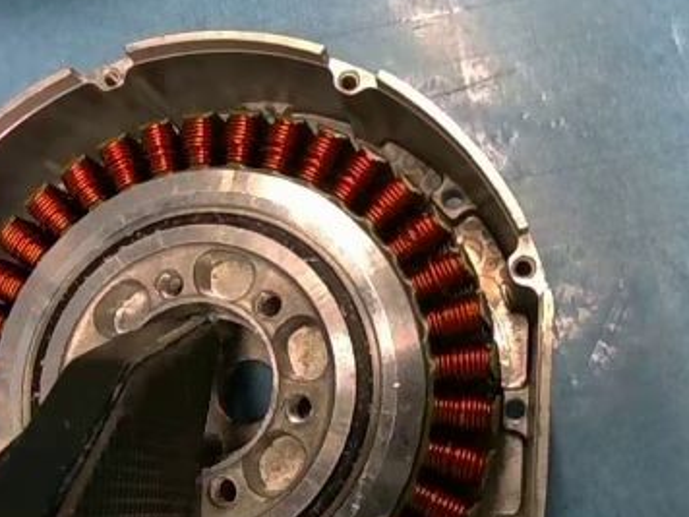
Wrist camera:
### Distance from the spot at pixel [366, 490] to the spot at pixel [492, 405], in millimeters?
20 millimeters

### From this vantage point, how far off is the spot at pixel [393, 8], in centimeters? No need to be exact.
14 centimeters

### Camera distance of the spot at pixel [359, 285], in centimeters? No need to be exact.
10 centimeters

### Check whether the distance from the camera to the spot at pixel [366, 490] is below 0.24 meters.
yes

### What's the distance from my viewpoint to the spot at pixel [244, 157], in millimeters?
113 millimeters

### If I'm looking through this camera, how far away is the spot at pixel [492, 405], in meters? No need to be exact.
0.10 meters

